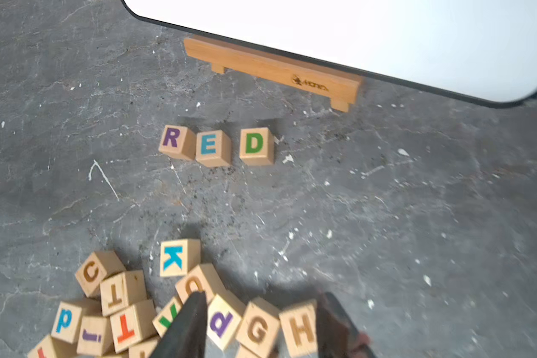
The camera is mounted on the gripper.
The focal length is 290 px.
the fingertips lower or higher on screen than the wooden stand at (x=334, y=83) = lower
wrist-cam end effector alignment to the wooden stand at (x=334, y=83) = right by 2.3 inches and up by 0.7 inches
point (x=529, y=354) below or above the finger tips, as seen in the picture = below
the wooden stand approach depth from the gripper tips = 7.3 inches
